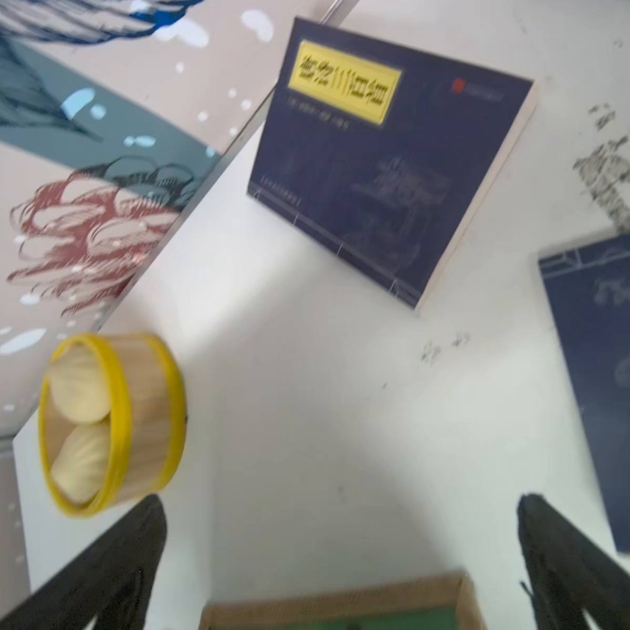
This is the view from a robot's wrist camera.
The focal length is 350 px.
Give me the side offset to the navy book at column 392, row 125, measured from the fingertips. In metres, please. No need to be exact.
Right by 0.03 metres.
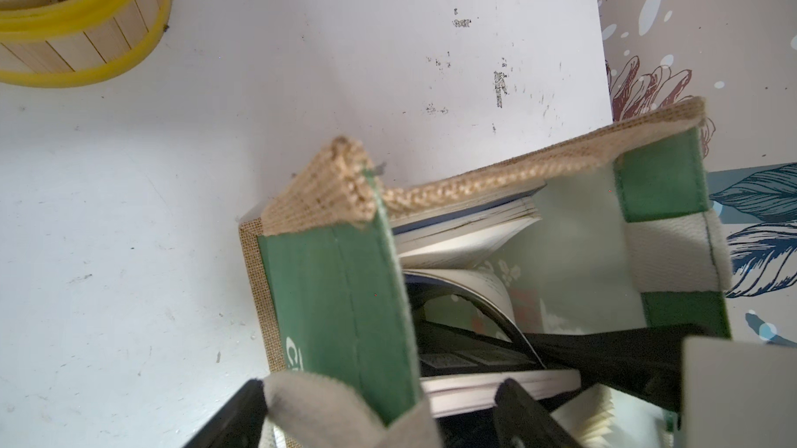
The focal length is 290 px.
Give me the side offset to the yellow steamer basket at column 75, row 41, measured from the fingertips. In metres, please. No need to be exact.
Left by 0.18 metres.
